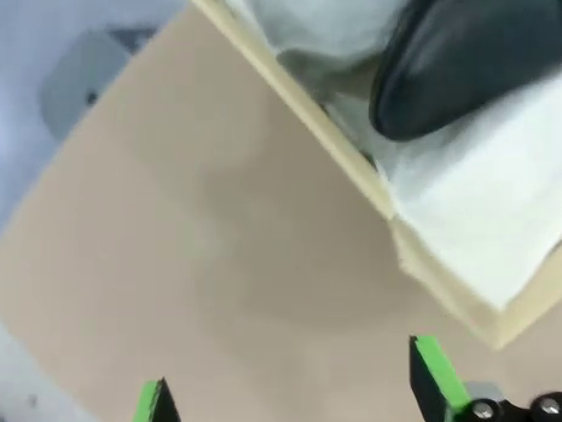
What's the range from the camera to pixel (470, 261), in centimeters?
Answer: ~33.0 cm
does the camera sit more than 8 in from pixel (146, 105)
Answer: yes
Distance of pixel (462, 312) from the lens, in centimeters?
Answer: ~35.0 cm
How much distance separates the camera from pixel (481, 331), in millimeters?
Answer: ~389 mm
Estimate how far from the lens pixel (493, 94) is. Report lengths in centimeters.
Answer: ~25.7 cm
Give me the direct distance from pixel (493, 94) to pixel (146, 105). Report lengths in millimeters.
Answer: ~295 mm
